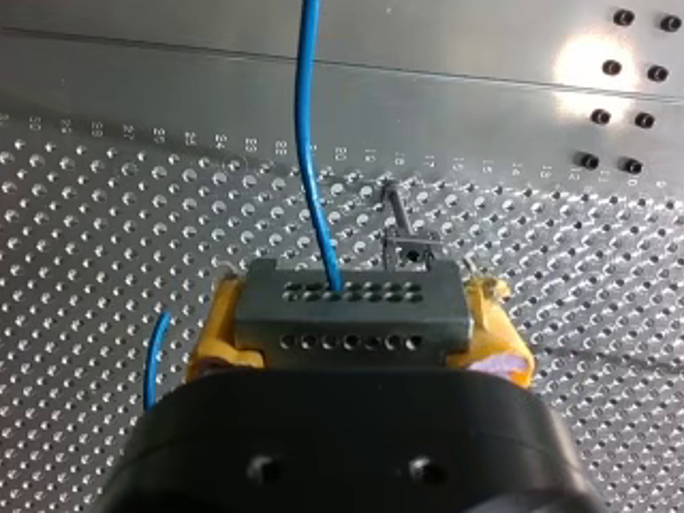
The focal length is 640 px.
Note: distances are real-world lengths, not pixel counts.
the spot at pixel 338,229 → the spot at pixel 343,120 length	0.079 metres
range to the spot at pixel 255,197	0.467 metres
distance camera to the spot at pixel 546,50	0.430 metres
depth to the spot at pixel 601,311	0.498 metres
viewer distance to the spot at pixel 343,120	0.448 metres
